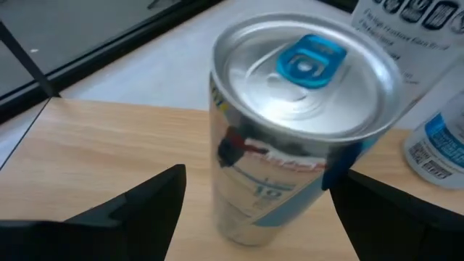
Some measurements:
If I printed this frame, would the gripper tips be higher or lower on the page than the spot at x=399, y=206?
higher

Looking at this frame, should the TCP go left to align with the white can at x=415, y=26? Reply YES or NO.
NO

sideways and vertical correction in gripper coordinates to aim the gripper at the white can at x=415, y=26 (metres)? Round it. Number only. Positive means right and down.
(0.07, -0.06)

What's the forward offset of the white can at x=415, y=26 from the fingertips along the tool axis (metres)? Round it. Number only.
0.01

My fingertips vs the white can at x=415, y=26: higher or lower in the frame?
lower

